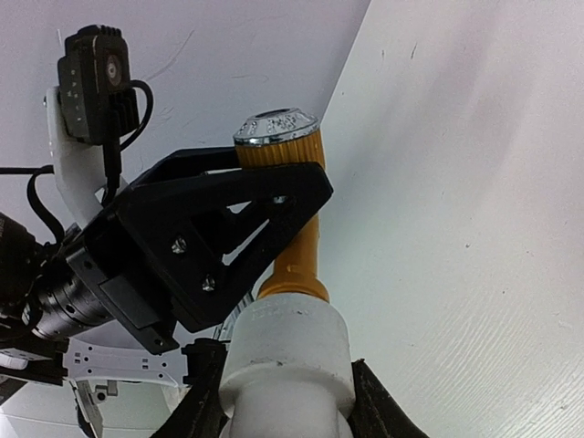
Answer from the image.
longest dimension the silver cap 3.5 centimetres.
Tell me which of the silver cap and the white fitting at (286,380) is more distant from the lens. The silver cap.
